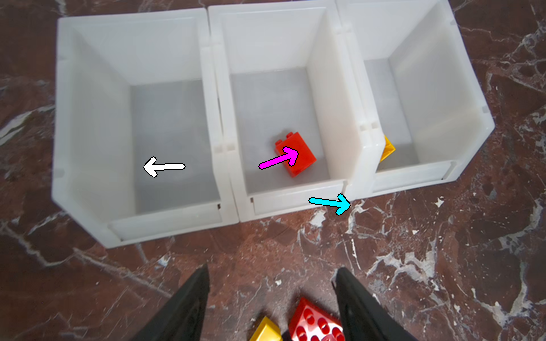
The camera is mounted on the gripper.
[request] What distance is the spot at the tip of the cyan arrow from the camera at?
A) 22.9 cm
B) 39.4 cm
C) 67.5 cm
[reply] A) 22.9 cm
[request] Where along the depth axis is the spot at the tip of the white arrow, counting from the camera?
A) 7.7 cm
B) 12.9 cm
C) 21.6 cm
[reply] C) 21.6 cm
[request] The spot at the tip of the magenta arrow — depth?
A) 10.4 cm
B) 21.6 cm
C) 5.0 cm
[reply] B) 21.6 cm
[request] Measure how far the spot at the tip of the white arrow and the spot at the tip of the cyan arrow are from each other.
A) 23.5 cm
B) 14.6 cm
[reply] A) 23.5 cm
